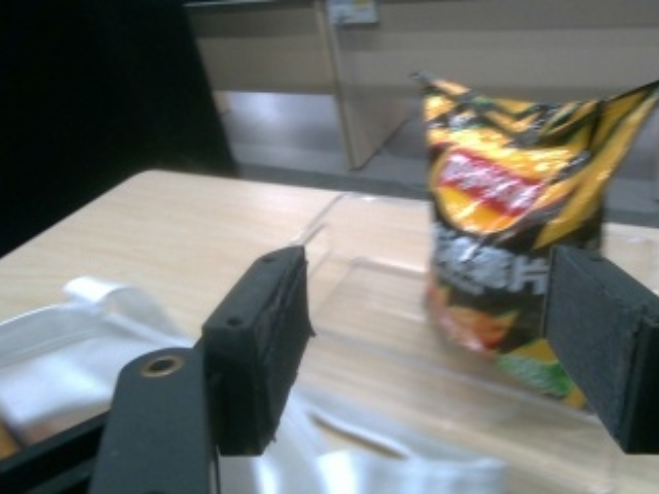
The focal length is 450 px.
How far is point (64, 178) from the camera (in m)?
1.281
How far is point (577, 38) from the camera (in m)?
1.285
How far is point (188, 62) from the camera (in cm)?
128.8
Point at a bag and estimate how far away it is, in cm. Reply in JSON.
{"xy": [522, 217], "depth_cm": 23.5}
